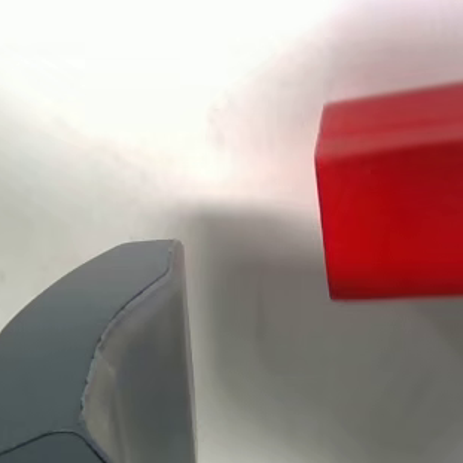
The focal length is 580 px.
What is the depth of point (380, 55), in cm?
14.9
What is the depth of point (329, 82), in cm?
15.6
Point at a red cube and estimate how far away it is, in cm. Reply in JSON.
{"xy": [414, 189], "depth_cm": 12.9}
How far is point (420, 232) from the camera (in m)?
0.134
